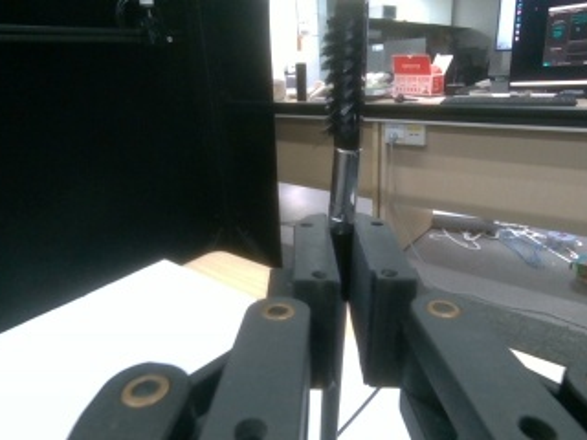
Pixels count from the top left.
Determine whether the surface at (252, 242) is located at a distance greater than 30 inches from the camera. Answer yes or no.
yes
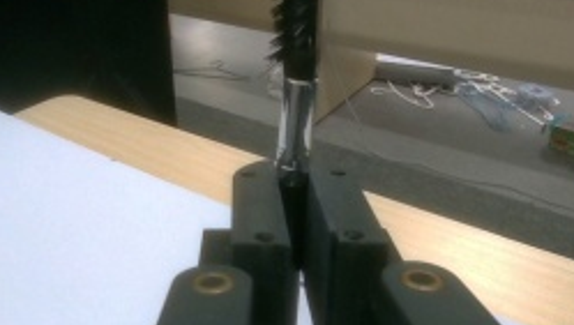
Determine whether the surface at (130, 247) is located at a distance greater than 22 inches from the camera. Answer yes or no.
no
